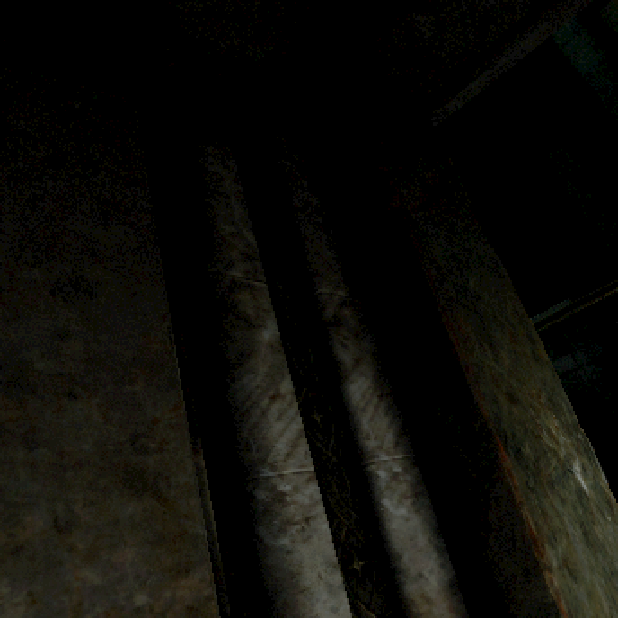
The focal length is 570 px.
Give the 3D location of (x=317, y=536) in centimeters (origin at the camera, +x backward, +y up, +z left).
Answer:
(-124, -47, -2)

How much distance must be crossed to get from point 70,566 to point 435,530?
0.99m

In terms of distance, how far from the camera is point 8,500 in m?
0.76

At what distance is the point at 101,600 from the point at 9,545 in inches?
5.4

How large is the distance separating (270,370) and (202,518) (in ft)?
1.40

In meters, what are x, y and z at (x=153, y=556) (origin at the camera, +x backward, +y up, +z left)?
(-0.85, -0.35, 0.22)

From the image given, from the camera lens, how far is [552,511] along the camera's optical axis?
4.86 ft

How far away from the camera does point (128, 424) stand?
919 mm

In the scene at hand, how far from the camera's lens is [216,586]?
1.06 metres

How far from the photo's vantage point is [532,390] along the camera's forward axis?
1749 millimetres

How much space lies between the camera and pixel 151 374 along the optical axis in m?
0.99

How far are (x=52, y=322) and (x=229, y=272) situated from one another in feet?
1.86

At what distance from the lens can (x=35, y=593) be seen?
74 cm

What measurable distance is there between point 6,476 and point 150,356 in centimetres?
29

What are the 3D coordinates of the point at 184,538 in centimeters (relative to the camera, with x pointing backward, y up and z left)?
(-90, -34, 18)

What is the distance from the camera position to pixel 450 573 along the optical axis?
4.81ft

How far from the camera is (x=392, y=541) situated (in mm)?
1398
